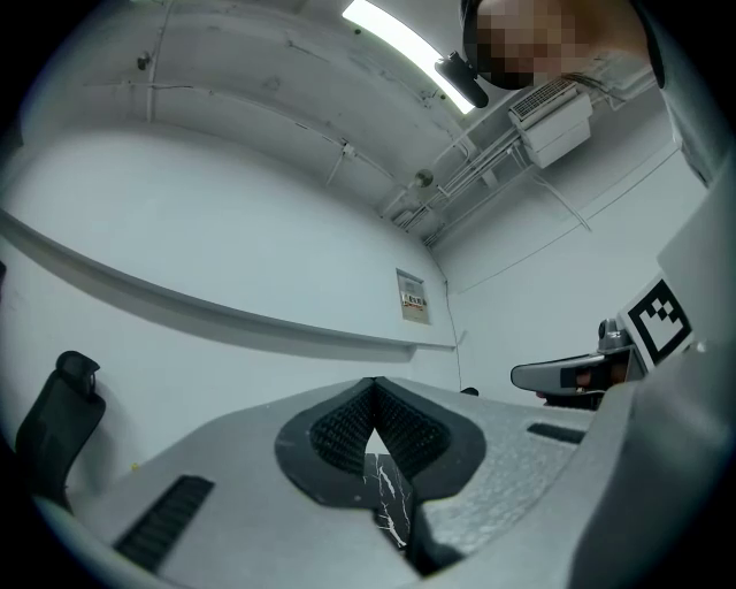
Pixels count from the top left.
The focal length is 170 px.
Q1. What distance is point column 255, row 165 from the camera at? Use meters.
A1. 1.246

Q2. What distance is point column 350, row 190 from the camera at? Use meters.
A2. 1.901

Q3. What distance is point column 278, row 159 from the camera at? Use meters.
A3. 1.467

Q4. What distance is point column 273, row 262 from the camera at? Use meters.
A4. 1.006

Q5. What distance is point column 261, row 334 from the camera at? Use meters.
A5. 0.938

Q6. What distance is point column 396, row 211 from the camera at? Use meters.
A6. 2.160

